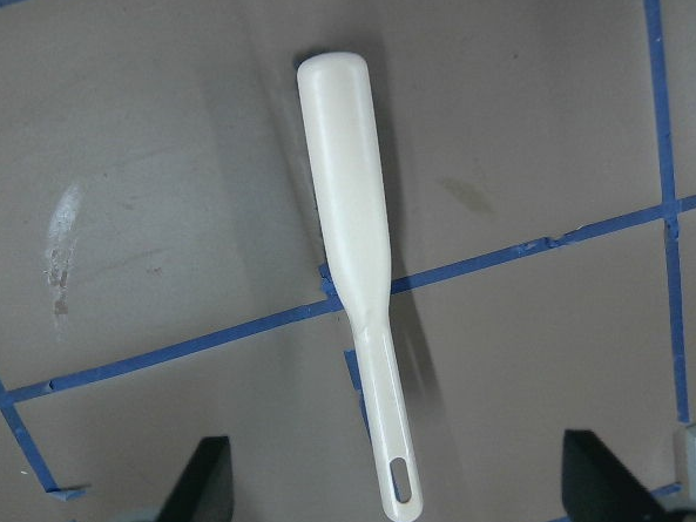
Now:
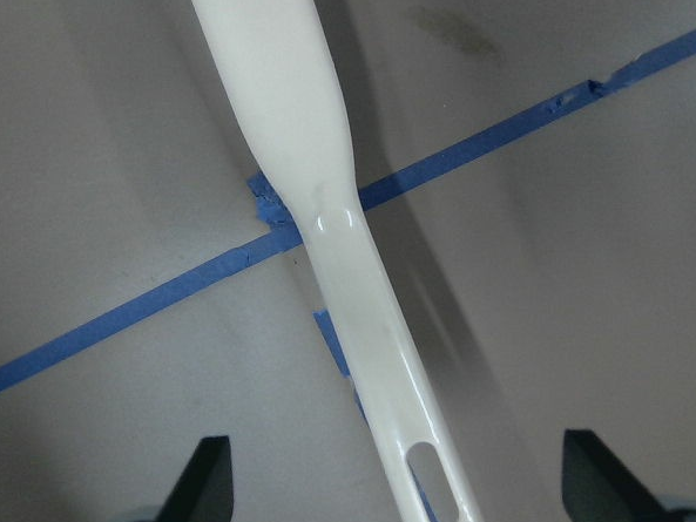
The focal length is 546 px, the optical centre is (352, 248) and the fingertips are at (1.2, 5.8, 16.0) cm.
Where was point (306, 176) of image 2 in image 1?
[363, 302]
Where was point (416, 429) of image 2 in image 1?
[398, 450]
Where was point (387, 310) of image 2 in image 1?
[394, 385]
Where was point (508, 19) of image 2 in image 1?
[503, 192]
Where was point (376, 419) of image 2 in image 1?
[376, 439]
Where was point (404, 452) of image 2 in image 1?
[389, 461]
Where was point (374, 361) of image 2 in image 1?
[383, 411]
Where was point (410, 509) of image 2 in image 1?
[386, 491]
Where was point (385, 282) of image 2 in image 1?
[395, 370]
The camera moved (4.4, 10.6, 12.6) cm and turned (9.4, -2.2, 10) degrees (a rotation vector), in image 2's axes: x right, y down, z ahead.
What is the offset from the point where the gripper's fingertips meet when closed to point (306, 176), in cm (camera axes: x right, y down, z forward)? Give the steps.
Same point in image 1: (363, 302)
Lens distortion: small
Corrected for the turn = (363, 302) rotated by (-9.4, 2.2, -10) degrees = (402, 390)
Parallax in y = 390 − 176 = 214 px
Pixels from centre = 390 − 248 = 142 px
Depth = (focal length × move down − pixels from centre × move ahead) / parallax = (546 × 10.6 − 142 × 12.6) / 214 = (5787.6 − 1789.2) / 214 = 3998.4 / 214 = 18.7 cm
Right of the camera = (x − centre x) × depth / focal length = (306 − 352) × 18.7 / 546 = -1.6 cm
Down from the camera = (y − centre y) × depth / focal length = (176 − 248) × 18.7 / 546 = -2.5 cm
From the fingertips = (right, down, depth) − fingertips = (-1.6, -2.5, 18.7) − (1.2, 5.8, 16.0) = (-2.8, -8.3, 2.7) cm
Between the fingers? no
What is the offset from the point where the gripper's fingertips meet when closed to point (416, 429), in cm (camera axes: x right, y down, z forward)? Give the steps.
Same point in image 1: (398, 450)
Lens distortion: small
Corrected for the turn = (398, 450) rotated by (-9.4, 2.2, -10) degrees = (469, 546)
Parallax in y = 546 − 429 = 117 px
Pixels from centre = 546 − 248 = 298 px
Depth = (focal length × move down − pixels from centre × move ahead) / parallax = (546 × 10.6 − 298 × 12.6) / 117 = (5787.6 − 3754.8) / 117 = 2032.8 / 117 = 17.4 cm
Right of the camera = (x − centre x) × depth / focal length = (416 − 352) × 17.4 / 546 = 2.0 cm
Down from the camera = (y − centre y) × depth / focal length = (429 − 248) × 17.4 / 546 = 5.8 cm
From the fingertips = (right, down, depth) − fingertips = (2.0, 5.8, 17.4) − (1.2, 5.8, 16.0) = (0.8, 0.0, 1.4) cm
Between the fingers? maybe
